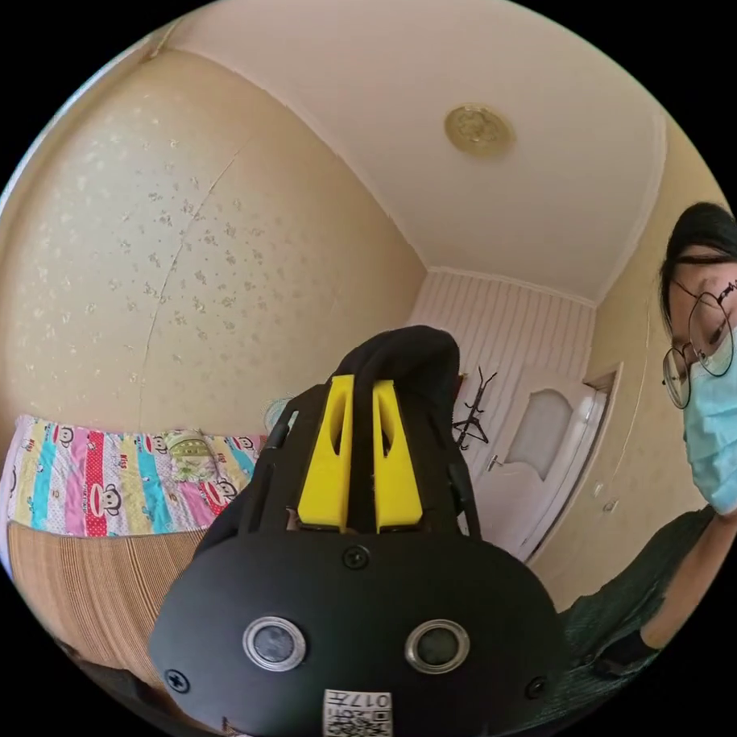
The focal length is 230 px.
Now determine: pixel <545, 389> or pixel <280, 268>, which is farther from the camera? Pixel <545, 389>.
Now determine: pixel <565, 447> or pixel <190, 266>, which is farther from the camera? Pixel <565, 447>.
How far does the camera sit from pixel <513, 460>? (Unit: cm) Maybe 217 centimeters.
